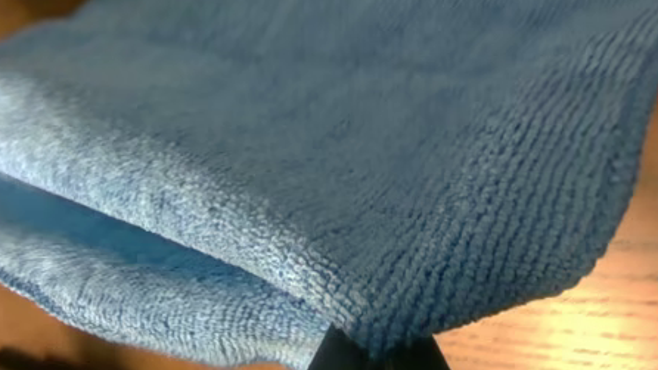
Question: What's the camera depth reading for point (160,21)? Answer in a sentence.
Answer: The camera sees point (160,21) at a depth of 25.3 cm.

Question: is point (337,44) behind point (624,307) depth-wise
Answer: yep

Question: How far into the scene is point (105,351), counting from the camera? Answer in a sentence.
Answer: The distance from the camera to point (105,351) is 38.9 cm.

